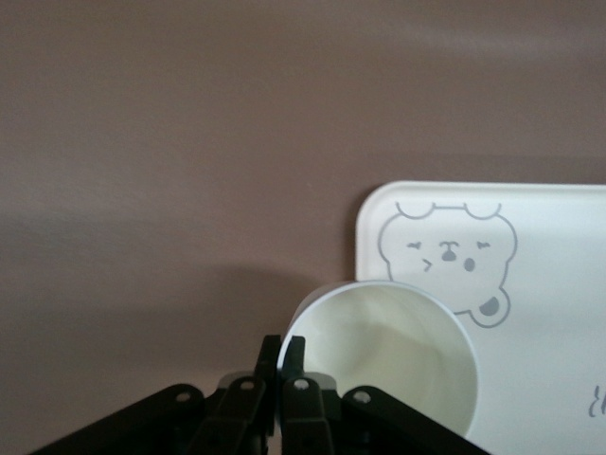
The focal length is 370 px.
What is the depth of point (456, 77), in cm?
26.3
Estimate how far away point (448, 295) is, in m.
0.261
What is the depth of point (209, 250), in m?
0.250
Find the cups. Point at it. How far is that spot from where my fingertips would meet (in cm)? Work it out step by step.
Where the fingertips would meet: at (282, 370), depth ≈ 16.4 cm
Cups: at (393, 355), depth ≈ 20.2 cm
Forward = object depth - fingertip depth = 20.2 - 16.4 = 3.8 cm
Right of the fingertips ≈ 5.9 cm
Down from the fingertips ≈ 0.6 cm
Total distance = sqrt(forward^2 + right^2 + down^2) = sqrt(3.8^2 + 5.9^2 + 0.6^2) = 7.0 cm
